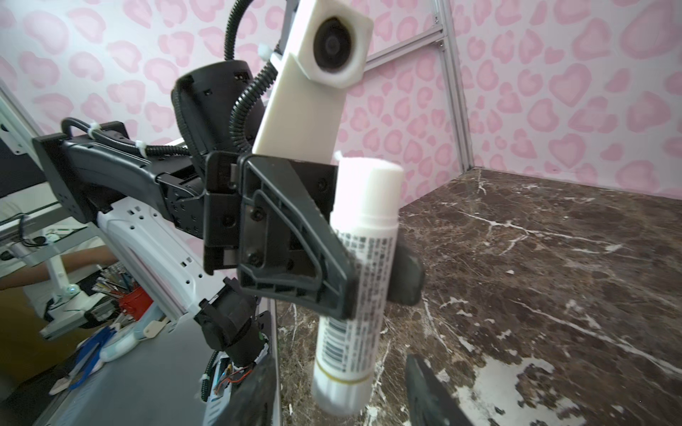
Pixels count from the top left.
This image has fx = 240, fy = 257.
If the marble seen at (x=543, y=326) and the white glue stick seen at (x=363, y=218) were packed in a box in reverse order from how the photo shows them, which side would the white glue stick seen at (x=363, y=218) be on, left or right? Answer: right
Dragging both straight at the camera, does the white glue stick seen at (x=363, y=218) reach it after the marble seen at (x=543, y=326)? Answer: no
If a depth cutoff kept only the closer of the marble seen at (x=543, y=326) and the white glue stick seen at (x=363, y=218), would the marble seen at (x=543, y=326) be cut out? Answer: yes
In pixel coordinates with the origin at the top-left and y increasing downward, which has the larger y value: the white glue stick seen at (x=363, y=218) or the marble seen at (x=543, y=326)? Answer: the marble
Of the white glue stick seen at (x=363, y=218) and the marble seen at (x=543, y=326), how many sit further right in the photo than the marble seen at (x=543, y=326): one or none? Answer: none
